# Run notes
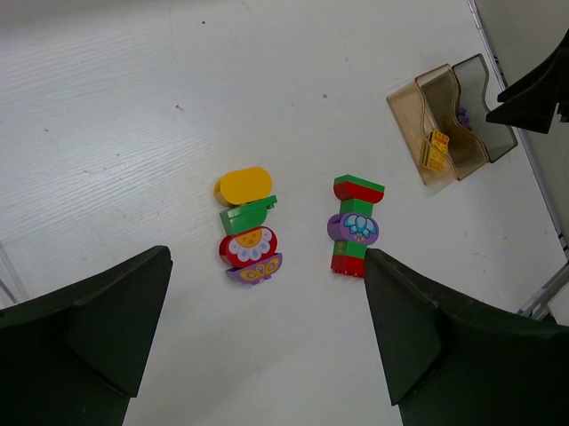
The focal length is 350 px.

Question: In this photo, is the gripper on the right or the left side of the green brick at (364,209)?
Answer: Left.

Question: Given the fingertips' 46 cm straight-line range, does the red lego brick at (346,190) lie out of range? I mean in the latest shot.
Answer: No.

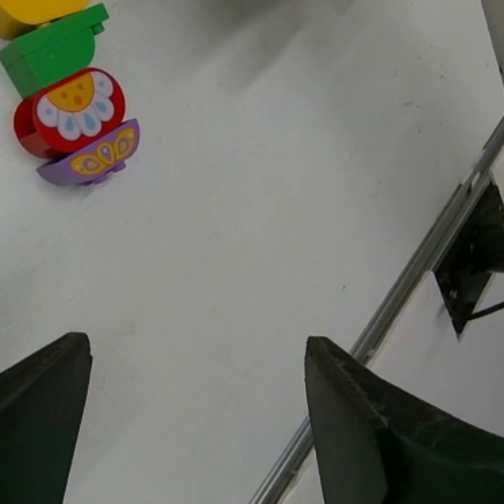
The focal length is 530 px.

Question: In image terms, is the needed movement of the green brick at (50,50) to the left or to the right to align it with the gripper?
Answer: Right.

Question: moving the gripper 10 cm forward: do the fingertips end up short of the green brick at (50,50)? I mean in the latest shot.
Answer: Yes.

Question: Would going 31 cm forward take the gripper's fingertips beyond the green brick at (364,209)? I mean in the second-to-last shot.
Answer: Yes.

